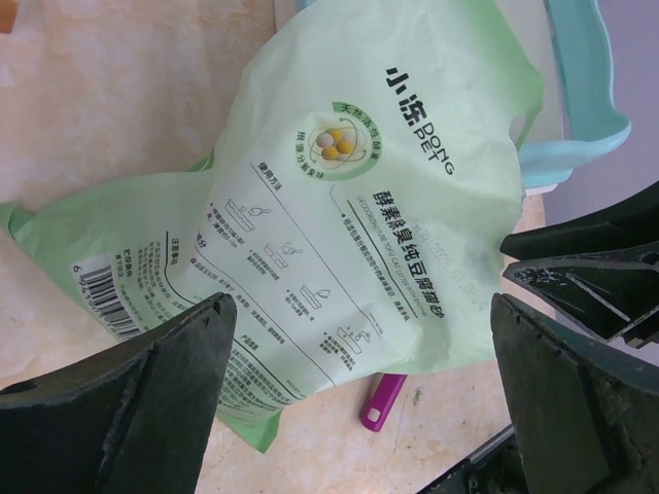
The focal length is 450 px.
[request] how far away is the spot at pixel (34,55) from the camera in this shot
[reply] 12.5 in
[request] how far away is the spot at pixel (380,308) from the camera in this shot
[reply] 12.1 in
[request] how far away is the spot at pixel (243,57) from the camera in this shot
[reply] 16.4 in
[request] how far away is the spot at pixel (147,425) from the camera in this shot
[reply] 3.6 in
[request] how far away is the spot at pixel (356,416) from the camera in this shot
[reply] 18.8 in
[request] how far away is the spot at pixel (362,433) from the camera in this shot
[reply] 18.9 in
